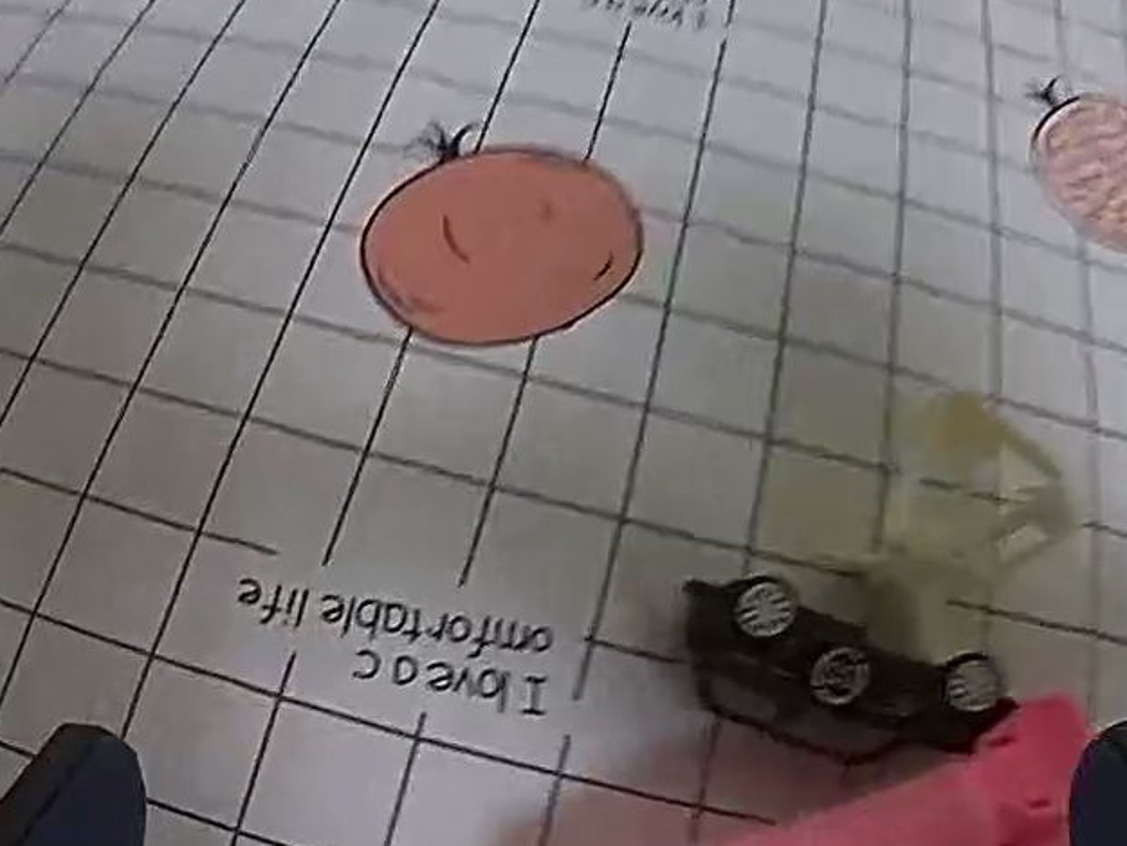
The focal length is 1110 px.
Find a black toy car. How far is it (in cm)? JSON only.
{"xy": [783, 666], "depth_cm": 20.0}
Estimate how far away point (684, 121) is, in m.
0.304
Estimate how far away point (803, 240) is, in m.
0.288
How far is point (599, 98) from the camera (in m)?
0.304
